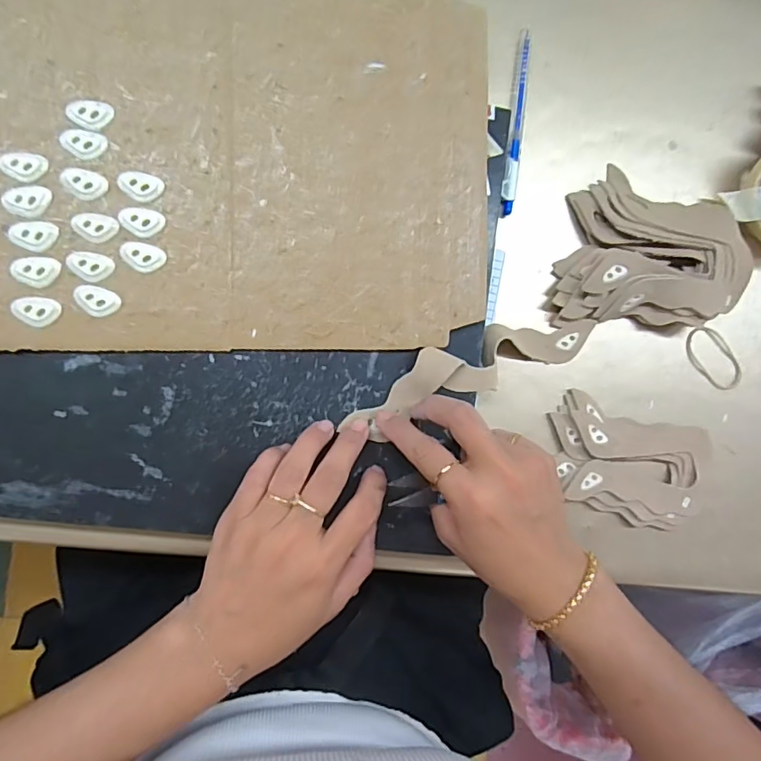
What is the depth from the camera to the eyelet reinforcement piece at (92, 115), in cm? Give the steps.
Edges: (65, 108), (113, 118)
Physical size parallel to the image plane ≈ 2.9 cm
Size in the image = √((113 - 65)² + (118 - 108)²) = 49 px
Focal length ≈ 520 px
Depth = focal length · physical size / size in the image = 520 · 2.9 / 49 = 30.8 cm
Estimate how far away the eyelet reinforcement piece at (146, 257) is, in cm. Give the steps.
Edges: (119, 250), (166, 262)
Physical size parallel to the image plane ≈ 2.9 cm
Size in the image = √((166 - 119)² + (262 - 250)²) = 49 px
Depth = focal length · physical size / size in the image = 520 · 2.9 / 49 = 30.8 cm
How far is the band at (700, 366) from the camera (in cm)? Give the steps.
Edges: (691, 329), (734, 389)
Physical size parallel to the image plane ≈ 5.6 cm
Size in the image = √((734 - 691)² + (389 - 329)²) = 74 px
Depth = focal length · physical size / size in the image = 520 · 5.6 / 74 = 39.4 cm
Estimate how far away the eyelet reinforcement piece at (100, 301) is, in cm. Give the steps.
Edges: (73, 292), (120, 308)
Physical size parallel to the image plane ≈ 2.9 cm
Size in the image = √((120 - 73)² + (308 - 292)²) = 50 px
Depth = focal length · physical size / size in the image = 520 · 2.9 / 50 = 30.2 cm
